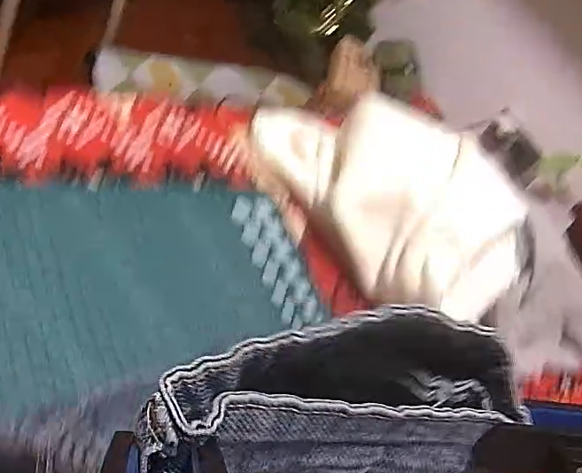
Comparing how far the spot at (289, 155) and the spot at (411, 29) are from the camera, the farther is the spot at (411, 29).
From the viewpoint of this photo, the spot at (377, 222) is 46.4 cm away.
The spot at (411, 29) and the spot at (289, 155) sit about 123.4 cm from each other.
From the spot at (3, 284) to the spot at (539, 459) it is 28.3 cm.
